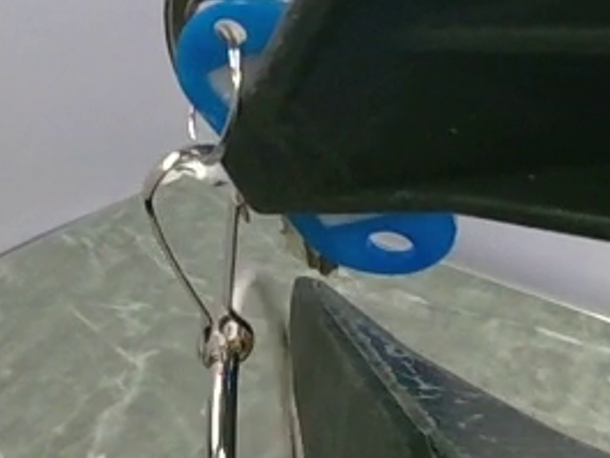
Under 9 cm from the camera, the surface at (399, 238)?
no
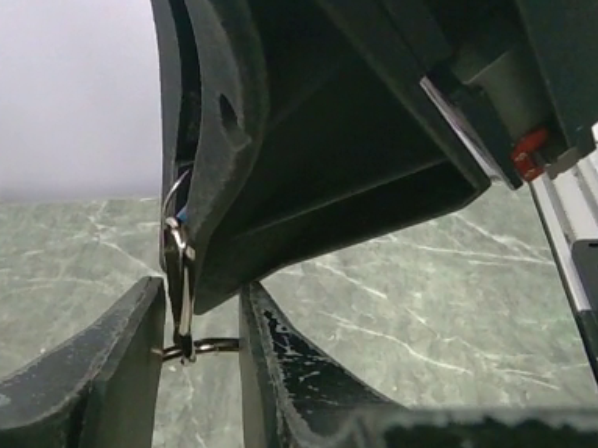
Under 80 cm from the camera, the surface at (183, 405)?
yes
